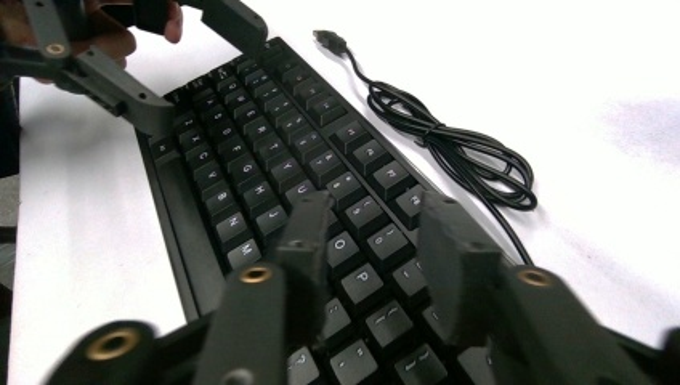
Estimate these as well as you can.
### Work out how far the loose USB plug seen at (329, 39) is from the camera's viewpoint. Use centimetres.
27.8

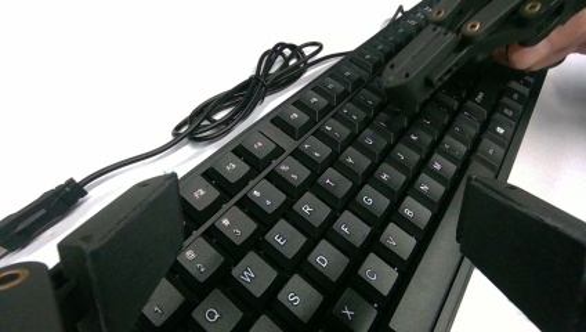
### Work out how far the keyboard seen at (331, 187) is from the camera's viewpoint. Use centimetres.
14.4

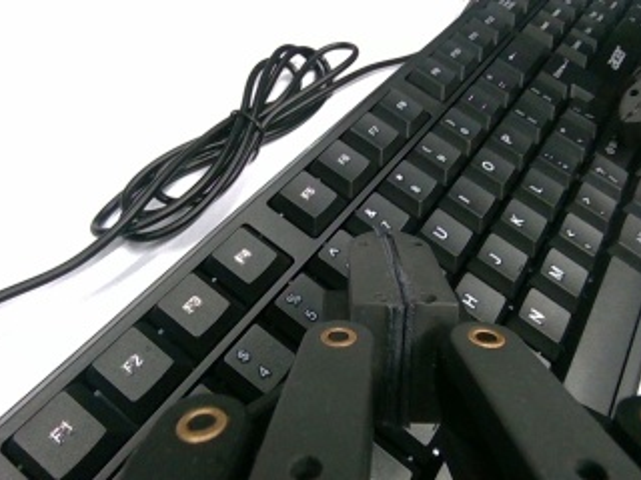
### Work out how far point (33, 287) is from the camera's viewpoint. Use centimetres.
12.5

